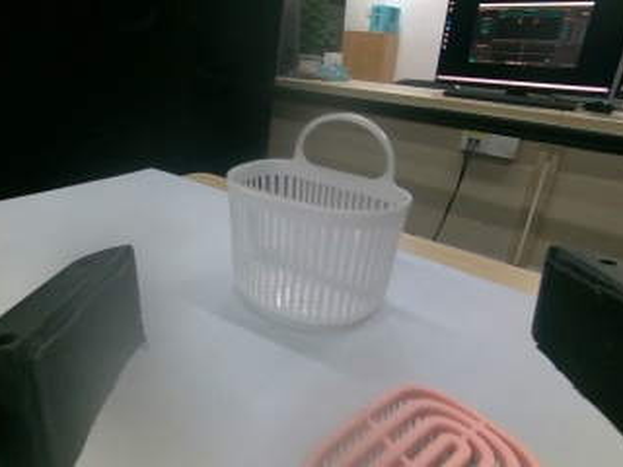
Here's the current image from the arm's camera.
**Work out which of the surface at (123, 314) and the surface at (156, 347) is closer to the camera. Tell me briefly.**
That would be the surface at (123, 314).

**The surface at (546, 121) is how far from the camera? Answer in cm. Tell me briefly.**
120.7 cm, roughly.

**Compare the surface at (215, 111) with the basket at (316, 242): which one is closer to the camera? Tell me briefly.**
Looks like the basket at (316, 242).

